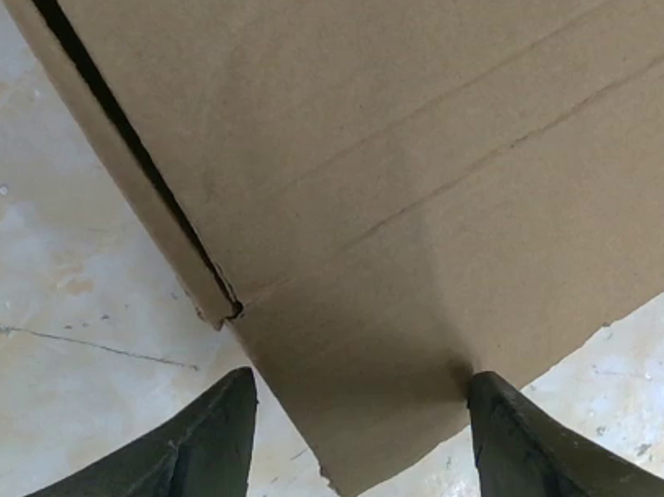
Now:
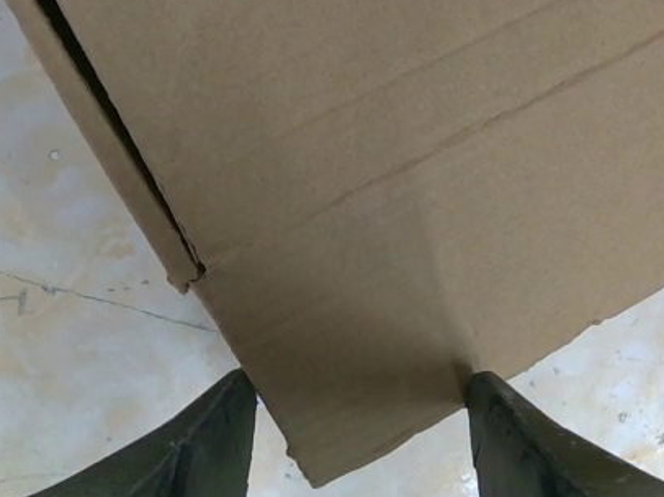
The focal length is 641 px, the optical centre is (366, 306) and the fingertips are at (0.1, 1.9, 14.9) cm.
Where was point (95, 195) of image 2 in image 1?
[50, 230]
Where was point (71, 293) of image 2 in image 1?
[25, 332]
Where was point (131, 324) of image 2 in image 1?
[90, 361]
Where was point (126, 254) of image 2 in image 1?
[84, 289]
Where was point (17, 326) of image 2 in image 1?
out of view
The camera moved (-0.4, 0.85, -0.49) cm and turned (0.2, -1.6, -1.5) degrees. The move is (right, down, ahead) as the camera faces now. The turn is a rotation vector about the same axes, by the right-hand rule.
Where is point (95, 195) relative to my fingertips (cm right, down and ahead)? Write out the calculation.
In image 1: (50, 230)
Lens distortion: small
With the camera's turn undone = (50, 230) rotated by (-0.2, 1.6, 1.5) degrees = (74, 225)
Parallax in y = 225 − 195 = 30 px
Pixels from centre = 225 − 306 = -81 px
Depth = (focal length × move down − pixels from centre × move ahead) ÷ parallax = (641 × 0.85 − (-81) × (-0.49)) ÷ 30 = (544.85 − 39.69) ÷ 30 = 505.16 ÷ 30 = 16.8 cm
Right of the camera = (x − centre x) × depth ÷ focal length = (95 − 366) × 16.8 ÷ 641 = -7.1 cm
Down from the camera = (y − centre y) × depth ÷ focal length = (195 − 306) × 16.8 ÷ 641 = -2.9 cm
Offset = (right, down, depth) − fingertips = (-7.1, -2.9, 16.8) − (0.1, 1.9, 14.9) = (-7.2, -4.8, 1.9) cm
Between the fingers? no
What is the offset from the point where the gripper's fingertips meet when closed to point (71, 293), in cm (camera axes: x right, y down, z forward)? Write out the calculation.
In image 1: (25, 332)
Lens distortion: small
With the camera's turn undone = (25, 332) rotated by (-0.2, 1.6, 1.5) degrees = (47, 325)
Parallax in y = 325 − 293 = 32 px
Pixels from centre = 325 − 306 = 19 px
Depth = (focal length × move down − pixels from centre × move ahead) ÷ parallax = (641 × 0.85 − 19 × (-0.49)) ÷ 32 = (544.85 − (-9.31)) ÷ 32 = 554.16 ÷ 32 = 17.3 cm
Right of the camera = (x − centre x) × depth ÷ focal length = (71 − 366) × 17.3 ÷ 641 = -8.0 cm
Down from the camera = (y − centre y) × depth ÷ focal length = (293 − 306) × 17.3 ÷ 641 = -0.4 cm
Offset = (right, down, depth) − fingertips = (-8.0, -0.4, 17.3) − (0.1, 1.9, 14.9) = (-8.1, -2.3, 2.4) cm
Between the fingers? no
